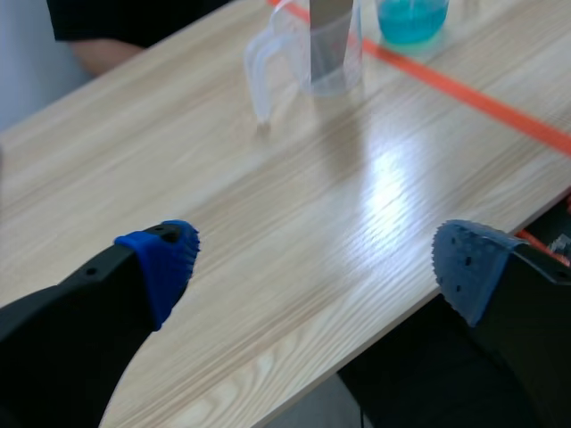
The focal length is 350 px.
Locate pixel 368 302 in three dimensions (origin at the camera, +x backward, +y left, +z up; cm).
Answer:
(-25.2, -5.8, -5.9)

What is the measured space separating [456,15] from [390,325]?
15.51 inches

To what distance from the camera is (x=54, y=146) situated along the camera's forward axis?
0.494m

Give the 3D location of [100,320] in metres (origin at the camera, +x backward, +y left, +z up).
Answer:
(-0.077, 0.042, -0.022)

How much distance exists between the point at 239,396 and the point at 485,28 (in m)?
0.453

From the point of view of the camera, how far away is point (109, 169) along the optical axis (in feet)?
1.405

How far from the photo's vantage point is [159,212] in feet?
1.189

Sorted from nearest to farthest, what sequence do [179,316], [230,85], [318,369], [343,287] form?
[318,369] → [343,287] → [179,316] → [230,85]

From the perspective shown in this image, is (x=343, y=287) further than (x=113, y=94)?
No

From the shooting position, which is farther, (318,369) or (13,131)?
(13,131)

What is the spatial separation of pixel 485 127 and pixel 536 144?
43mm

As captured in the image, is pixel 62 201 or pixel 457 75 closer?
pixel 457 75

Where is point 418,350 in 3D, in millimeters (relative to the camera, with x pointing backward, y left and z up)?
(-432, -161, -161)

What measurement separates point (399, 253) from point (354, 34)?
8.75 inches

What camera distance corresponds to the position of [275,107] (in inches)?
16.22

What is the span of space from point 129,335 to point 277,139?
1.033 feet

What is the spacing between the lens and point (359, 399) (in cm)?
42.2

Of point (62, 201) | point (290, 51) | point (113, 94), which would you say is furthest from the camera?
point (113, 94)

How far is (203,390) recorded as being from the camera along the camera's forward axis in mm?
247

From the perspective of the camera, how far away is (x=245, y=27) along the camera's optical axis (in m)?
0.552

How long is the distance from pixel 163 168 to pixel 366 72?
0.259 meters

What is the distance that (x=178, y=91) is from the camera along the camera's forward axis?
1.615ft

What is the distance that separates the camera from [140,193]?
0.388 meters
